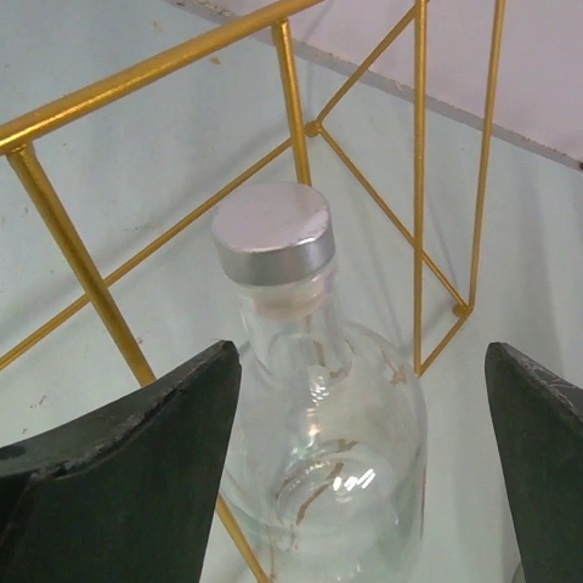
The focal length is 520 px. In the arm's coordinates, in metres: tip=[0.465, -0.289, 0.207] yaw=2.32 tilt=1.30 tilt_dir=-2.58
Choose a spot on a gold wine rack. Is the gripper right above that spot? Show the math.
Gold wine rack: at (83, 273)
Spot straight below the gripper: (305, 373)
Error right in the image ≈ -0.072 m
Error up in the image ≈ 0.014 m
Image right, in the arm's axes = (cos(yaw), sin(yaw)) = (cos(2.32), sin(2.32)) = (-0.681, 0.732)
Image up, in the arm's axes = (-sin(yaw), cos(yaw)) = (-0.732, -0.681)
Move = error right * image right + error up * image up = -0.072 * (-0.681, 0.732) + 0.014 * (-0.732, -0.681) = (0.039, -0.062) m
Target = tip + move = (0.465, -0.289) + (0.039, -0.062) = (0.504, -0.351) m
Distance to move = sqrt(0.039^2 + (-0.062)^2) = 0.073 m
Lined up (within 0.02 m)? 0.073 >= 0.02, so no
